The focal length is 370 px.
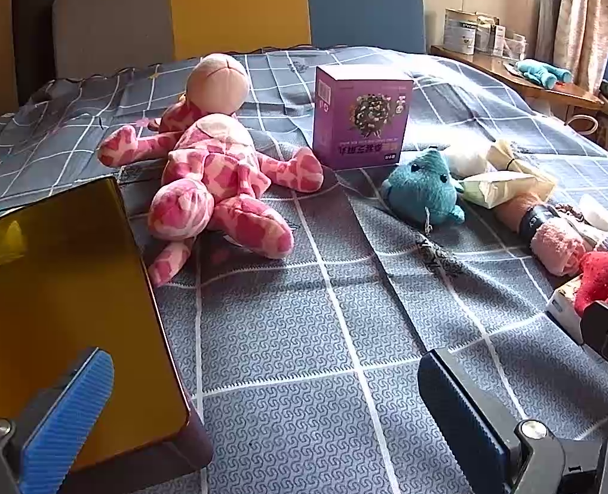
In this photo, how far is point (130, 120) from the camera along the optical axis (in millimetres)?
576

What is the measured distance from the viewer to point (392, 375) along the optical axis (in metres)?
0.23

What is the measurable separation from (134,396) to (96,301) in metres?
0.10

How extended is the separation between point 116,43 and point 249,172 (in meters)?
0.85

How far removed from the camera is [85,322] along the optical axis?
0.807 ft

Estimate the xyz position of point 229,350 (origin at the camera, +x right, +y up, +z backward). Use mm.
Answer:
(-49, -70, -237)

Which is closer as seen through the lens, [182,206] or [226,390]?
[226,390]

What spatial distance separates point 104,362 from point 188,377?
0.14 meters

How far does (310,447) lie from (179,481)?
7.7 cm

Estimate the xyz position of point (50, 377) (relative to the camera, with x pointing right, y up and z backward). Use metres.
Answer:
(-0.179, -0.096, -0.206)

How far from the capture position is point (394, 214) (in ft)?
1.18

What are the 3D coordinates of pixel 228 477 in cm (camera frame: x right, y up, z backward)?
(-3.8, -12.8, -17.1)

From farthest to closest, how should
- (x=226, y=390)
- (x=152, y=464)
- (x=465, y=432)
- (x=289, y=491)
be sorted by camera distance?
(x=226, y=390) > (x=289, y=491) > (x=152, y=464) > (x=465, y=432)

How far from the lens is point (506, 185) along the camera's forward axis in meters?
0.35

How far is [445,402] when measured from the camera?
0.293ft

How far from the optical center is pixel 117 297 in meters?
0.27

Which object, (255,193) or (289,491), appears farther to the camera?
(255,193)

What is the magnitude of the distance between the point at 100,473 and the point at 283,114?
23.84 inches

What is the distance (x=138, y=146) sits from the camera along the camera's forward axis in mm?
323

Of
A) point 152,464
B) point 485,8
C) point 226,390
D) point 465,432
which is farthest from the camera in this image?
point 485,8

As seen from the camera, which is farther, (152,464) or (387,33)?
(387,33)

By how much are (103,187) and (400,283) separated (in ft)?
0.94

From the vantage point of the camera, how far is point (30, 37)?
76.0cm
